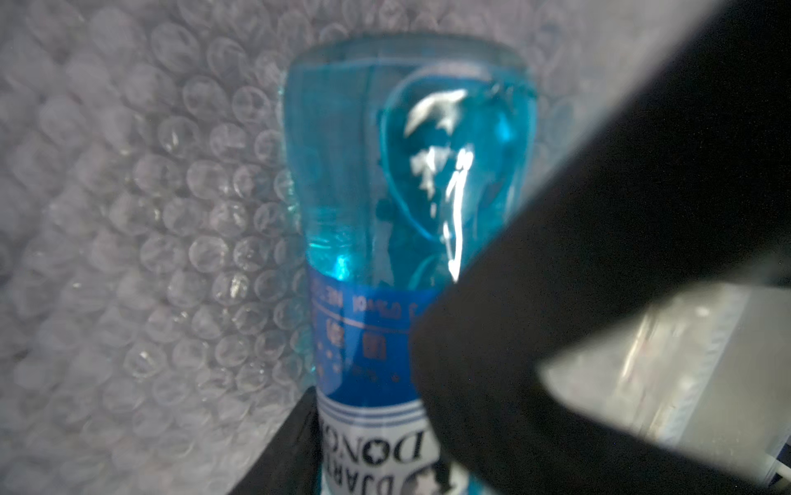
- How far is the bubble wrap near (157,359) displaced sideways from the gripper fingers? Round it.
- 0.07 meters to the left
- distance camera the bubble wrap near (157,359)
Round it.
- 0.09 meters
